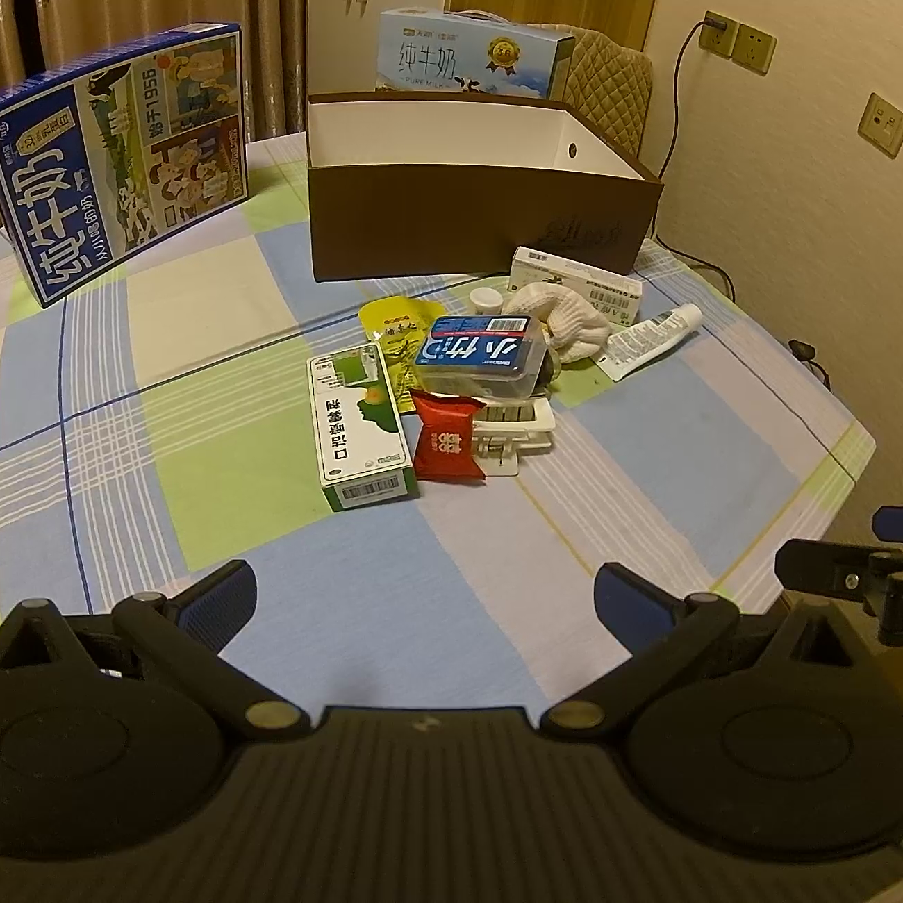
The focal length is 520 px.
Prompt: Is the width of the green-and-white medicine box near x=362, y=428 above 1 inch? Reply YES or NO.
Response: YES

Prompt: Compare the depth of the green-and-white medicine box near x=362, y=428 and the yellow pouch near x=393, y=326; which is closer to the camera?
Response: It's the green-and-white medicine box.

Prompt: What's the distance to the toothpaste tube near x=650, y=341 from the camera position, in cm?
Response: I'd estimate 43.5 centimetres.

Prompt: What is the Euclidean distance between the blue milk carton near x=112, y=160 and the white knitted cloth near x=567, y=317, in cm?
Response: Straight line: 45.0 centimetres.

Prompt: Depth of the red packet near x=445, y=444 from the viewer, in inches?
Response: Estimated at 12.4 inches.

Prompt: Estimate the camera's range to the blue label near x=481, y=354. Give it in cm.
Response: 33.6 centimetres.

